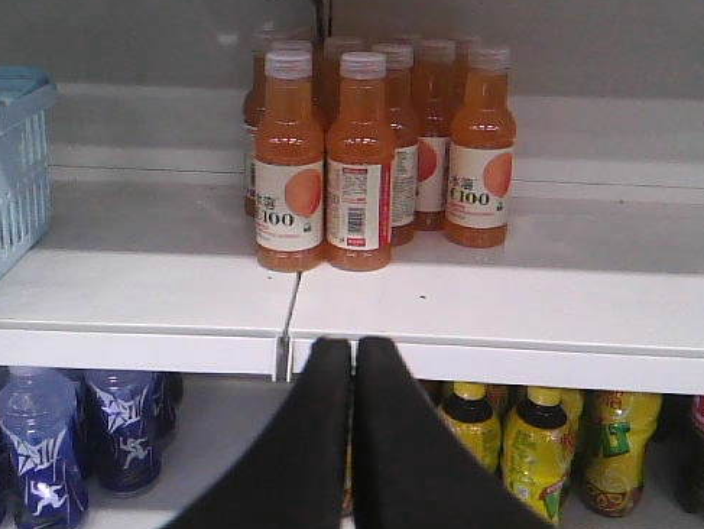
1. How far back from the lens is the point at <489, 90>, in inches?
about 26.4 in
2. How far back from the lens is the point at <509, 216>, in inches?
about 31.7 in
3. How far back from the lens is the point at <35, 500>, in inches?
about 28.4 in
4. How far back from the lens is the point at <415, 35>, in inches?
about 30.1 in
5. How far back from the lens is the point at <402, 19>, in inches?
about 31.3 in
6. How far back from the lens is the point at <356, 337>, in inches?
about 22.3 in
